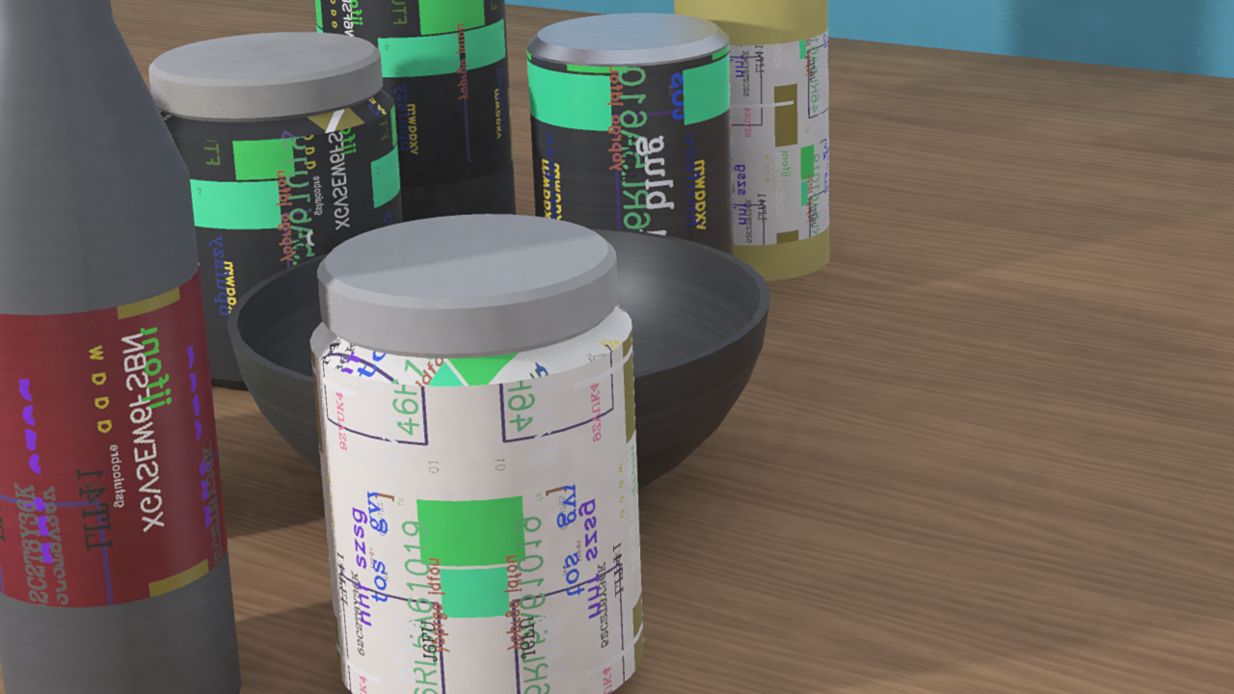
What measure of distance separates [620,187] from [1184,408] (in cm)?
21.0

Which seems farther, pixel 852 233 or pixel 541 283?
pixel 852 233

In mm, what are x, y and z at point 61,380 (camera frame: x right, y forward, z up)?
(-130, 541, -8)

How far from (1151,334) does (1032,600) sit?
0.23 metres

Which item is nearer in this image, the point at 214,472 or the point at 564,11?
the point at 214,472

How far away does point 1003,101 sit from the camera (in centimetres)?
118.1

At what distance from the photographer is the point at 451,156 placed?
0.92 metres

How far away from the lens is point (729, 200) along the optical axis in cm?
85.1

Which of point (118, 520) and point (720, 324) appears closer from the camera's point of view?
point (118, 520)

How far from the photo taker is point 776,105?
0.89 m

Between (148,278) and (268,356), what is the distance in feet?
0.61

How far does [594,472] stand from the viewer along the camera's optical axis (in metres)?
0.56

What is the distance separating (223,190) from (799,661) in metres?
0.29

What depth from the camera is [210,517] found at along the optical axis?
1.890 ft

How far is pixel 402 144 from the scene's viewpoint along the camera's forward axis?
2.985ft

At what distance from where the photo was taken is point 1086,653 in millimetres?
605

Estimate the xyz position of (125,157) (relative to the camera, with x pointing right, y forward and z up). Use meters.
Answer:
(-0.114, 0.536, 0.044)
